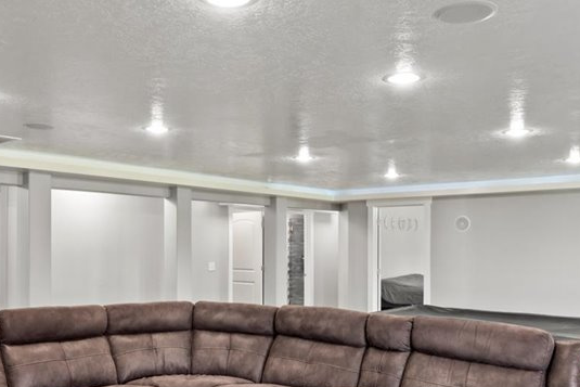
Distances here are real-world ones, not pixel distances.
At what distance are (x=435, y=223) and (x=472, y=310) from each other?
1856 mm

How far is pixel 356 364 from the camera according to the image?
13.9 feet

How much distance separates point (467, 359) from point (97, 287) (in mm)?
5521

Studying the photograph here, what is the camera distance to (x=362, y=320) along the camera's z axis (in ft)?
14.3

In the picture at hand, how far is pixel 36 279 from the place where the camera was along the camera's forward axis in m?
6.48

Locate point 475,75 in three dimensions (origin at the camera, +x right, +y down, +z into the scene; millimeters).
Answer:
(939, -591, 3356)

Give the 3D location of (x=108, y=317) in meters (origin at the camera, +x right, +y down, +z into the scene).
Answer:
(-1.34, 0.92, 4.67)

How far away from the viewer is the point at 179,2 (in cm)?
243

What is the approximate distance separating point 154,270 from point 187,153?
10.2 ft

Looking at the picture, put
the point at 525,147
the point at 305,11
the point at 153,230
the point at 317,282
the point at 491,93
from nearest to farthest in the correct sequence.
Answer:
the point at 305,11 → the point at 491,93 → the point at 525,147 → the point at 153,230 → the point at 317,282

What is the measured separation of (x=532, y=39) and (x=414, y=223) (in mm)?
7789

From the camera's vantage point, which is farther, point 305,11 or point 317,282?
point 317,282

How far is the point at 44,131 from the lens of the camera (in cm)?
502

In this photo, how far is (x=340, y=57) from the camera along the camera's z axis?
3.10 metres

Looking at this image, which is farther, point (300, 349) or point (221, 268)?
point (221, 268)

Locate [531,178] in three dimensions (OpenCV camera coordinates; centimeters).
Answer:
(284, -16, 771)

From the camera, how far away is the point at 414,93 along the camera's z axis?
3.75 meters

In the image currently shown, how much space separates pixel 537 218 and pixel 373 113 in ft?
15.5

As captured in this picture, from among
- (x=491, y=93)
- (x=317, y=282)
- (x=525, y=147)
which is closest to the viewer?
(x=491, y=93)

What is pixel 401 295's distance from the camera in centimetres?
1079

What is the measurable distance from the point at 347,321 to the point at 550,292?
4.55 metres

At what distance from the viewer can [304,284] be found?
10572mm

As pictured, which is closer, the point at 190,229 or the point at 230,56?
the point at 230,56
